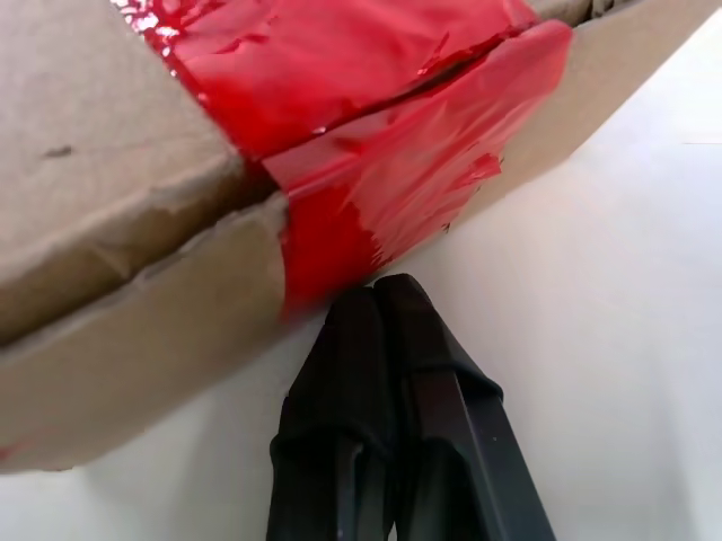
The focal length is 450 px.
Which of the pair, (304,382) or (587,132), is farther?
(587,132)

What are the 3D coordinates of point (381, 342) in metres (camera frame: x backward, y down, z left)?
(-0.066, 0.011, -0.004)

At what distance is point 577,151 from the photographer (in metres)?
0.119

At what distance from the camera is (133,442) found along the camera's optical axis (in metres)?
0.083

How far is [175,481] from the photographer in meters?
0.080

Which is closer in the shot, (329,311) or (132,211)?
(132,211)

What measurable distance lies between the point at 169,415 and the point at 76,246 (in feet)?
0.156

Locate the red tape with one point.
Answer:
[372, 145]

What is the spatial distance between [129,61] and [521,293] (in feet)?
0.280

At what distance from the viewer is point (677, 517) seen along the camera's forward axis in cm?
7.9

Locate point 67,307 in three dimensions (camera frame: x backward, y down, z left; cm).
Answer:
(-5.3, 0.5, 3.4)

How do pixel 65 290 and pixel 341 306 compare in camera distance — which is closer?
pixel 65 290

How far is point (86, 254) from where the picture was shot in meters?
0.049

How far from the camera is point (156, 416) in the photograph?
7.9cm

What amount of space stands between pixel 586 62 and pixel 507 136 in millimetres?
15

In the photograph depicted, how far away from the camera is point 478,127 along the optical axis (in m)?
0.064

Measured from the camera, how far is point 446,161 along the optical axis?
6.6 cm

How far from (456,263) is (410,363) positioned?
45 mm
